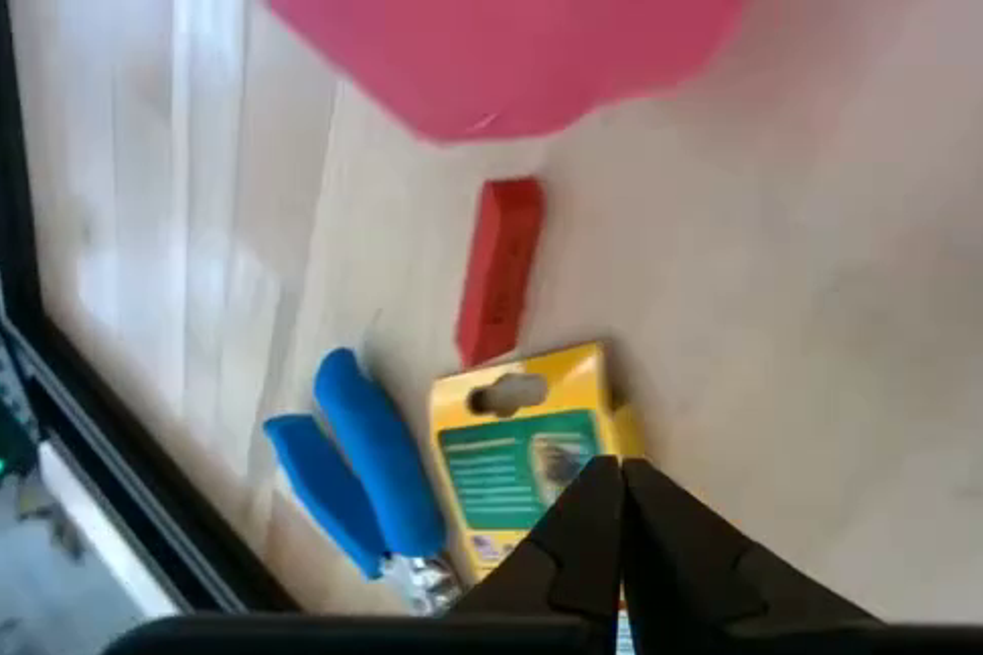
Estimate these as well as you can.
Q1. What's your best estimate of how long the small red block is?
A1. 0.05 meters

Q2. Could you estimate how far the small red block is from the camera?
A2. 0.16 meters

